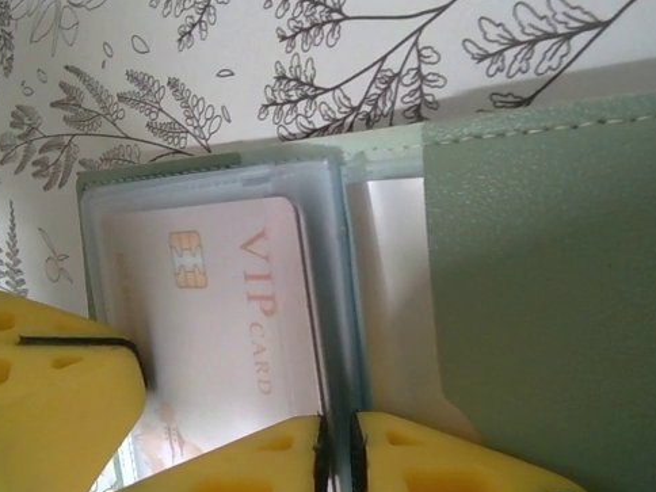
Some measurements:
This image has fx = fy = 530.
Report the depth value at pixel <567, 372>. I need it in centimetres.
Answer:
7.0 cm.
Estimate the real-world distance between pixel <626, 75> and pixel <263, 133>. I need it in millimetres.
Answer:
63 mm.
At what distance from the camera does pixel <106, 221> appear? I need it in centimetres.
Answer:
12.6 cm.
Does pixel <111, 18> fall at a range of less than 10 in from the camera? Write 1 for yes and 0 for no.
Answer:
1
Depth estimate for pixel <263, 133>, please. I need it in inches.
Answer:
4.1 in.
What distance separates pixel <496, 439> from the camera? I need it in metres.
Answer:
0.078 m.
